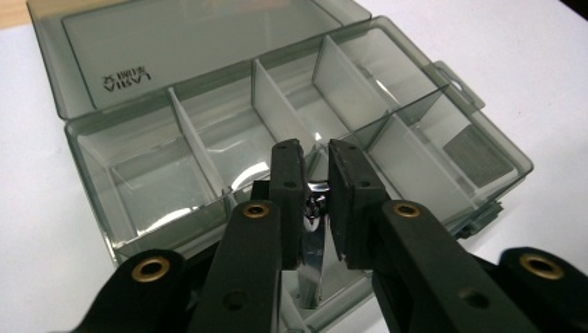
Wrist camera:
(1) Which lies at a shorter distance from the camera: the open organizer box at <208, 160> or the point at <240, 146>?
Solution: open organizer box at <208, 160>
